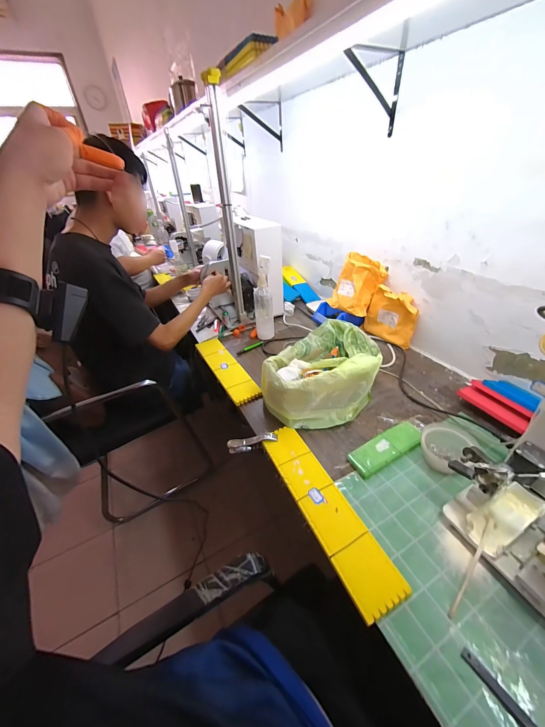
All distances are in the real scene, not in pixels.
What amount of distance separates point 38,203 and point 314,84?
42.33 inches

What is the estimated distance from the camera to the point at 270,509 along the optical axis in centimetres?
115.4

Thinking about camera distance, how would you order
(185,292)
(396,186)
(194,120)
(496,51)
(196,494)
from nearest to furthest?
(496,51) → (396,186) → (196,494) → (185,292) → (194,120)

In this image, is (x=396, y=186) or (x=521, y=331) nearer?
(x=521, y=331)

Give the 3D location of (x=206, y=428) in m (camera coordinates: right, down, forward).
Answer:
(-0.318, 0.312, 1.306)

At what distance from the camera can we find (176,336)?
0.95 m

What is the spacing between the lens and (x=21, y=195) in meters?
0.28

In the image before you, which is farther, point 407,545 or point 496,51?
point 496,51

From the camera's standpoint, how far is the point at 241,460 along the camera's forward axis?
1254mm

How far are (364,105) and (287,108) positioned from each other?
0.41m

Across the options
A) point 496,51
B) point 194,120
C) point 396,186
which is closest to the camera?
point 496,51

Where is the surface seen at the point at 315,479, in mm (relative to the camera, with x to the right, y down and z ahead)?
(83, 224, 528)

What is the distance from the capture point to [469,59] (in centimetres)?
55.6

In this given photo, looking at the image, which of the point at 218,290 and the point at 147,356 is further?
the point at 218,290

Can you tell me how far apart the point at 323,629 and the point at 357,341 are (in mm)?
587

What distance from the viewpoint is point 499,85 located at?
20.85 inches

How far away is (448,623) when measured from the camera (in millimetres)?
363

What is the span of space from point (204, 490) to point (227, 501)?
0.11m

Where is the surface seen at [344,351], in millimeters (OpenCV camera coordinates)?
(197, -34, 744)

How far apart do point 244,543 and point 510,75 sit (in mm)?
1486

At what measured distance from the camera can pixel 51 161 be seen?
0.30 meters

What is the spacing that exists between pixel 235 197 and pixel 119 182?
89.1 centimetres

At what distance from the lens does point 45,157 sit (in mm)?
295
